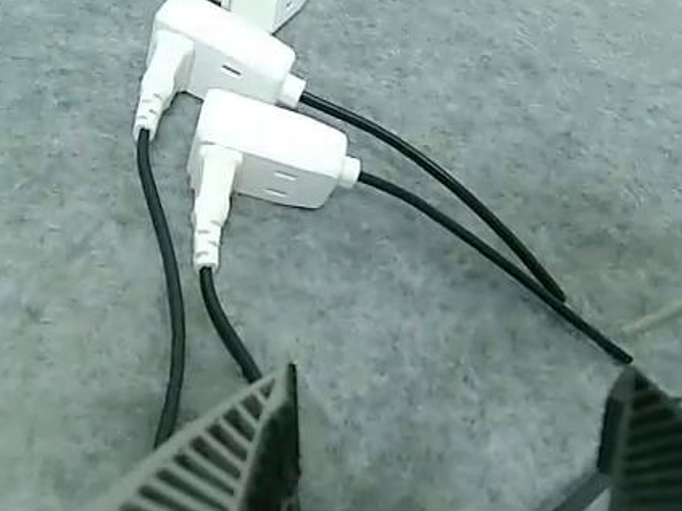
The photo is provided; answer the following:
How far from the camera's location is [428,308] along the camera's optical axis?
10.25 inches

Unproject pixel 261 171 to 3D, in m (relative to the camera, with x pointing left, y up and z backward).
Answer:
(0.027, 0.029, -0.250)

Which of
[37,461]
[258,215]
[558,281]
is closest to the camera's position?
[37,461]

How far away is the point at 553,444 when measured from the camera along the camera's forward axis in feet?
0.793

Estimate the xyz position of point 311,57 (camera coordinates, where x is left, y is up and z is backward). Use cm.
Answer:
(1.3, 9.1, -33.6)

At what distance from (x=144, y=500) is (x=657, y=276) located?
0.285 meters

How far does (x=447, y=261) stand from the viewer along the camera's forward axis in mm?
280

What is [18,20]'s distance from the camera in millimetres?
282

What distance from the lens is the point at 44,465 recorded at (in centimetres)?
18.2

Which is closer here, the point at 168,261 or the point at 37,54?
the point at 168,261

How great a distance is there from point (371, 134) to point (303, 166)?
2.42 inches

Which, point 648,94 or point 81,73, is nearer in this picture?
point 81,73

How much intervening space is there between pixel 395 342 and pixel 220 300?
0.060 metres

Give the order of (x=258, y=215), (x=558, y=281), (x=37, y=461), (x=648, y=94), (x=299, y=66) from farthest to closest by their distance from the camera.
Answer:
(x=648, y=94) → (x=299, y=66) → (x=558, y=281) → (x=258, y=215) → (x=37, y=461)

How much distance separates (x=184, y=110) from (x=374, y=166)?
0.079m

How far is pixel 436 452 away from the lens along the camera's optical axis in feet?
0.732

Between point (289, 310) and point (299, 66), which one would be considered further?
point (299, 66)

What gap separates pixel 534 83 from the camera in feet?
1.302

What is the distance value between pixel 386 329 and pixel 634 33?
355 mm

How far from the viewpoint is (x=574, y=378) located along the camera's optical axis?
265 mm

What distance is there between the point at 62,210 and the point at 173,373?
0.068 meters

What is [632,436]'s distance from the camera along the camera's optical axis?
0.104 metres

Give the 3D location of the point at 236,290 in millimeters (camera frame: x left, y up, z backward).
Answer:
(34, -11, -235)
